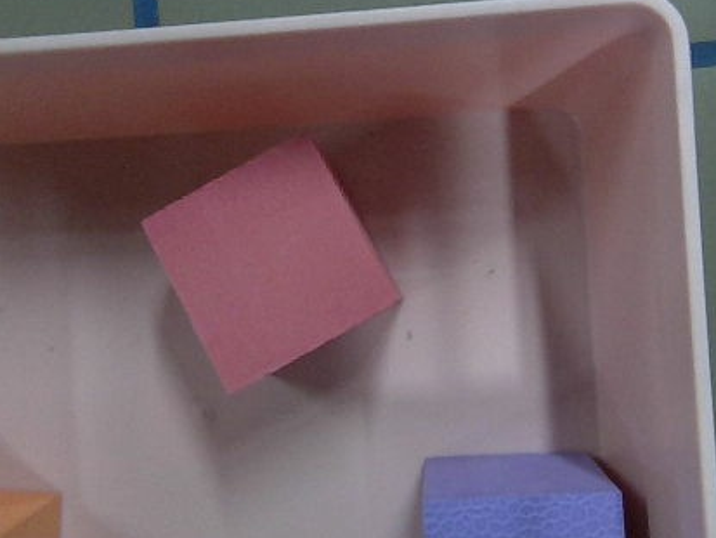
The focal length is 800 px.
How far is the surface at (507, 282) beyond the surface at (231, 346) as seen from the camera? 5.0 centimeters
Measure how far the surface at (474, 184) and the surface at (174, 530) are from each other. 17.7 centimeters
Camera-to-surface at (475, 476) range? 27.8 centimeters
